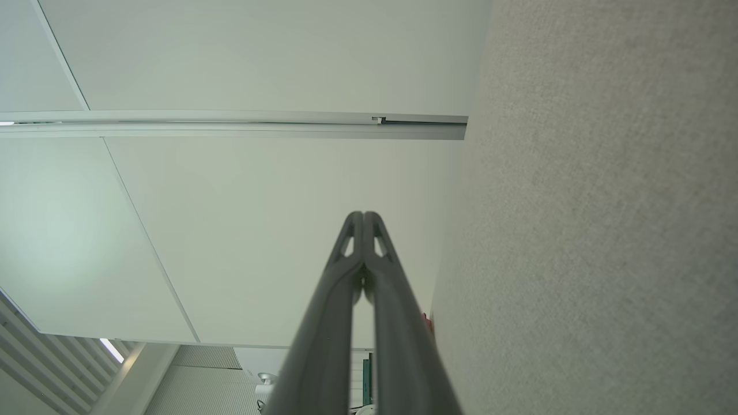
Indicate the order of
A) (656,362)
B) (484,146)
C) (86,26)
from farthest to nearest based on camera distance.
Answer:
(86,26) → (484,146) → (656,362)

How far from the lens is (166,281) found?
1025 mm

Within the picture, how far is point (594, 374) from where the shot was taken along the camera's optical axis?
167mm

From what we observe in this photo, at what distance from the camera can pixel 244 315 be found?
3.773 ft

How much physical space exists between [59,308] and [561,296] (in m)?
1.74

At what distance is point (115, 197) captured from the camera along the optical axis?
0.83 metres

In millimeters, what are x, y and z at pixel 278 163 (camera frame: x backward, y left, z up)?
(-775, 246, 114)

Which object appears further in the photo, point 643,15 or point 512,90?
point 512,90

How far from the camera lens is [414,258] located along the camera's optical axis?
0.96m

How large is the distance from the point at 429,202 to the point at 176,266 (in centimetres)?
91.0

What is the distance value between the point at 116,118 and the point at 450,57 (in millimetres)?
850

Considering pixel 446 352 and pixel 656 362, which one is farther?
pixel 446 352

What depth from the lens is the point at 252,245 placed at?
0.94 metres

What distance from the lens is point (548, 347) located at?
0.684 ft

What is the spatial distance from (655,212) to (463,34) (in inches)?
23.53

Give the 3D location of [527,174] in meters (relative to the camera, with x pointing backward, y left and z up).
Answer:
(-0.234, -0.134, 0.025)

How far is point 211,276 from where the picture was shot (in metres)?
1.02
